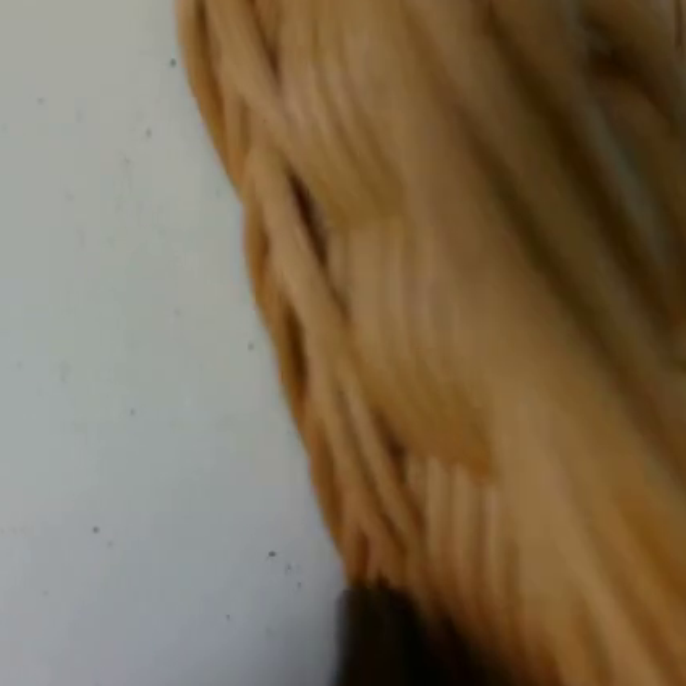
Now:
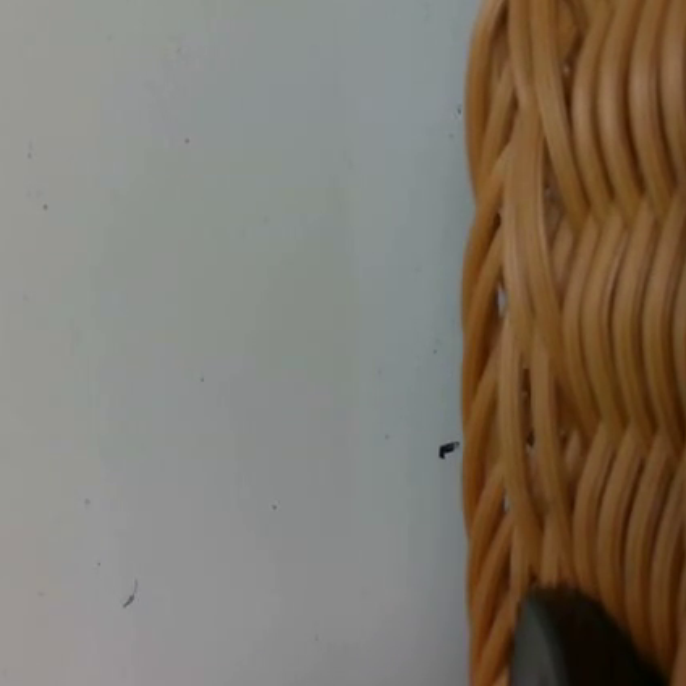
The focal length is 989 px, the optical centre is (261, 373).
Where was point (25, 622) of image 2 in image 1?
out of view
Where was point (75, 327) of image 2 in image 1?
out of view
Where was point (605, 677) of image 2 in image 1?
on the gripper
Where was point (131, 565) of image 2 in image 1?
out of view
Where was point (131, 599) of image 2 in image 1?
out of view
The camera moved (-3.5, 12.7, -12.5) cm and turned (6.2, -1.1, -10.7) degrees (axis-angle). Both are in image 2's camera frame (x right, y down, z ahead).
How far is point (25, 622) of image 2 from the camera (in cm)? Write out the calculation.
In image 1: out of view, so can't triangulate
Depth by eye ≈ 21.0 cm
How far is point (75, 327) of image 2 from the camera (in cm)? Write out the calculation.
In image 1: out of view, so can't triangulate
Depth by eye ≈ 21.5 cm
